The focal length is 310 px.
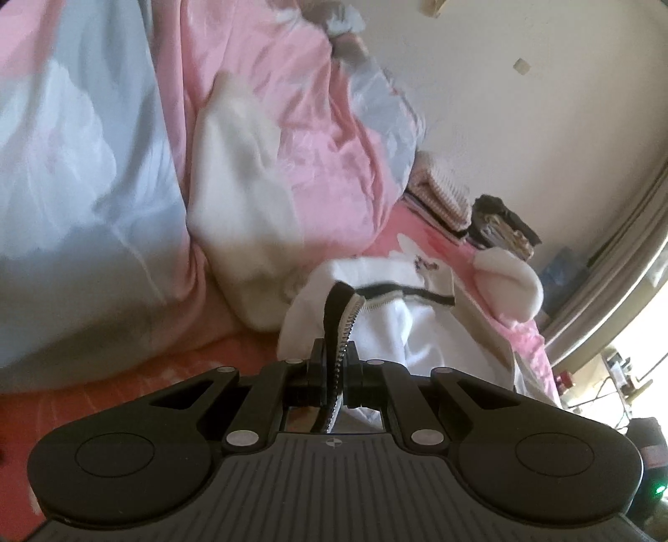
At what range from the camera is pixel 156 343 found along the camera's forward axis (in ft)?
0.632

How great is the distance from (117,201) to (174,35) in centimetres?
14.6

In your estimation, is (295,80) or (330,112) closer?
(295,80)

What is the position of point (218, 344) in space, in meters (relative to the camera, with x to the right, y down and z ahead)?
(-0.102, 0.060, 0.254)

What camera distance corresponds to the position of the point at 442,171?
0.859m

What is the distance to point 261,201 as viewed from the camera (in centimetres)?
27.4

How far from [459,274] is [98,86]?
2.439 feet

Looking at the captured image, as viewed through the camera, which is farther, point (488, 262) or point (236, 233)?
point (488, 262)

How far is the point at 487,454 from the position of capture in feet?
0.177

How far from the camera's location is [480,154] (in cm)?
157.6

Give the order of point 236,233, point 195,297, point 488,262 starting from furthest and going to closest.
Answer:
point 488,262, point 236,233, point 195,297

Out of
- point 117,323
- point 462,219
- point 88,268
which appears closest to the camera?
point 88,268

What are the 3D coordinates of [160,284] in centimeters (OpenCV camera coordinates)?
(-11.7, 0.6, 18.7)

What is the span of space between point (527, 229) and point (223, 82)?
1.019 meters

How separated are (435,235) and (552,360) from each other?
1402mm

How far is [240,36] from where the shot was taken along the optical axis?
26.3cm

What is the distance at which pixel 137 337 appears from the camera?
17.8 cm

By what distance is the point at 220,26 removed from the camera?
21.6cm

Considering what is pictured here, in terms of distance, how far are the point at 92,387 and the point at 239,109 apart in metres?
0.253

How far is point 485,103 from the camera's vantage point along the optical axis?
1.425 meters

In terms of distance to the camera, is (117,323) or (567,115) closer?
(117,323)

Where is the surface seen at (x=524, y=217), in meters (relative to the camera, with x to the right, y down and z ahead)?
(1.157, -0.350, 1.647)

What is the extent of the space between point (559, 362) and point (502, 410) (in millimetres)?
2091
